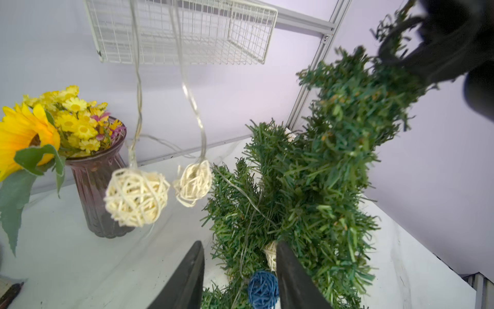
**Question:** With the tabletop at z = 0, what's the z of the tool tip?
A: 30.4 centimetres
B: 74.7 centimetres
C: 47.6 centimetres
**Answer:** A

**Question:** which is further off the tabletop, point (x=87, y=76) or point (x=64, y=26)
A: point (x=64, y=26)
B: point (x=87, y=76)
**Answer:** A

